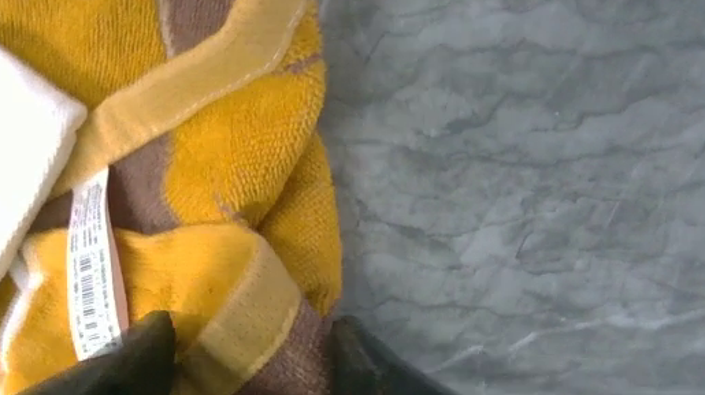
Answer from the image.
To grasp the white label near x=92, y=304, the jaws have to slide left.
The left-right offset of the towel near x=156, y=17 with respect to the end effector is 3 centimetres left.
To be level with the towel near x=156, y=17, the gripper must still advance 7 centimetres.
